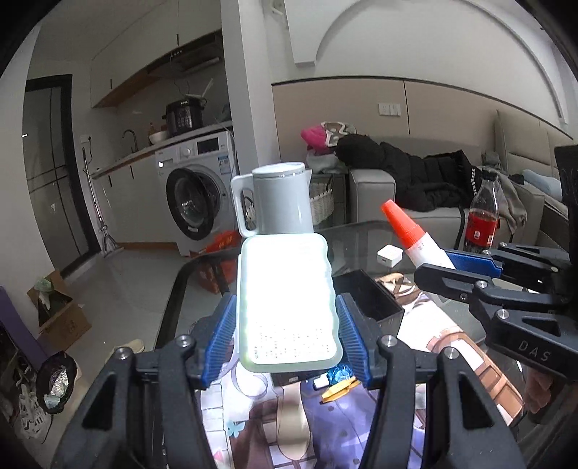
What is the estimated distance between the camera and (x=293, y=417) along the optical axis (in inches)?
8.04

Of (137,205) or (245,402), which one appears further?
(137,205)

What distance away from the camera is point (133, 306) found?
43.12 inches

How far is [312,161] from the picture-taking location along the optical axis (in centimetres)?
135.5

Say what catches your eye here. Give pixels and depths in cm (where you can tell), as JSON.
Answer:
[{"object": "black divided box", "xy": [372, 299], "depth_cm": 32.5}, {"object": "cola bottle", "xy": [484, 217]}, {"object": "pale green flat case", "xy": [287, 307], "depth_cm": 11.0}, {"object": "printed illustrated mat", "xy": [444, 339], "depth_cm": 25.8}]

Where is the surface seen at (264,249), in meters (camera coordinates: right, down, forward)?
(-0.014, 0.006, 0.128)

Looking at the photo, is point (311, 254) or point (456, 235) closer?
point (311, 254)

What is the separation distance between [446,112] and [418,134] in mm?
348

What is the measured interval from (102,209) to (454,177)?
10.033 ft

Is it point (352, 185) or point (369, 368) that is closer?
point (369, 368)

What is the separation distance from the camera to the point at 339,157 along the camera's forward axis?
3.857ft

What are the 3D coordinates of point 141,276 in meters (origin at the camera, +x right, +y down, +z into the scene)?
(-1.120, 0.279, 1.418)

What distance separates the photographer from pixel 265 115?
1.320 metres

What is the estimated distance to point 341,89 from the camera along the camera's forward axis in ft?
4.452

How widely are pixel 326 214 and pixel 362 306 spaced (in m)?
0.841

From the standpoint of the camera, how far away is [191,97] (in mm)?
1207

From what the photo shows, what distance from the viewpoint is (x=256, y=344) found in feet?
0.330

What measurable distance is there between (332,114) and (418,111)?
27.28 inches
